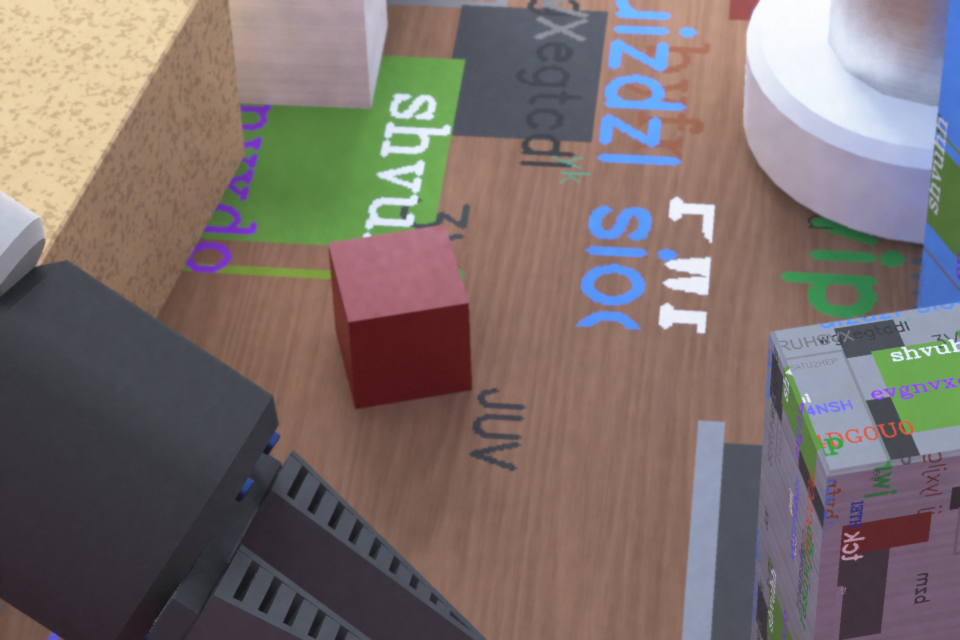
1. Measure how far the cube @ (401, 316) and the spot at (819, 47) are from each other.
15.9 centimetres
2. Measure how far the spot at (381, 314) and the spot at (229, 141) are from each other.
10.8 centimetres
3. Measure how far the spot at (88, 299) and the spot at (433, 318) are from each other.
18.8 centimetres
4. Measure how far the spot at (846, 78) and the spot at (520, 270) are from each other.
10.7 centimetres
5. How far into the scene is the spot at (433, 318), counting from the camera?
74.6 centimetres
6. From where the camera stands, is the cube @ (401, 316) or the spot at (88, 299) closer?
The spot at (88, 299)
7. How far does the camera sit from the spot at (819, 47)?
81.7 centimetres
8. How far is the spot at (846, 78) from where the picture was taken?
80.6 centimetres
